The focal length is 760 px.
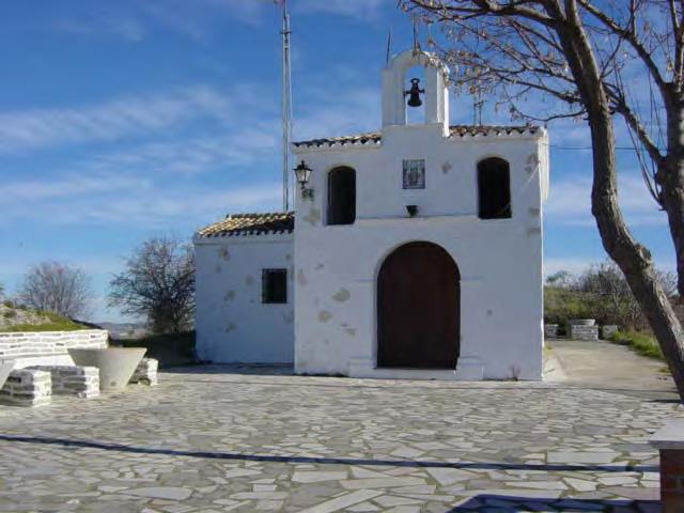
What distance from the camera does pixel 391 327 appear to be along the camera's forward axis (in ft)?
50.5

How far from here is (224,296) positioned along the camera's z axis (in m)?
18.3

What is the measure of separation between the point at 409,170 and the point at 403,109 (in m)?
1.26

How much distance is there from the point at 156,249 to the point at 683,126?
20143mm

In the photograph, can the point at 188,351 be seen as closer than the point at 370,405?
No

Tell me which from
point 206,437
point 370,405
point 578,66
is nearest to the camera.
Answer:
point 578,66

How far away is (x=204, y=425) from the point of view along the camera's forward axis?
901 cm

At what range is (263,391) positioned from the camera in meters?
12.5

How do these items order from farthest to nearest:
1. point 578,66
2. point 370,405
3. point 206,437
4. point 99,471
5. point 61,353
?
point 61,353
point 370,405
point 206,437
point 99,471
point 578,66

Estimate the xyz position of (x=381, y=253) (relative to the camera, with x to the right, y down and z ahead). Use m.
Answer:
(0.77, -0.05, 15.08)

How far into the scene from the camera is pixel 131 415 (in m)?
9.77

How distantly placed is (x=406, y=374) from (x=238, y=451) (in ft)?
24.5

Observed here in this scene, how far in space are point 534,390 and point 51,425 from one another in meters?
7.47

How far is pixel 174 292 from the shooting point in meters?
23.1

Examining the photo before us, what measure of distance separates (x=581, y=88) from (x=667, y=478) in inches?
106

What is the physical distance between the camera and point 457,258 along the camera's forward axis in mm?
14680

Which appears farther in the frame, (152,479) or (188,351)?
(188,351)

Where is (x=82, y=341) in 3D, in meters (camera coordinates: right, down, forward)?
(-4.77, 1.57, 14.01)

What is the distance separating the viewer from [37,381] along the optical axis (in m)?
10.7

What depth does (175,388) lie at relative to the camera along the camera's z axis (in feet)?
42.4

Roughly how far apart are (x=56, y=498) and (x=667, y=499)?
426 centimetres

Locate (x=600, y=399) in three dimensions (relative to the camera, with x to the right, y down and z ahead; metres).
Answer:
(3.82, 2.11, 11.25)
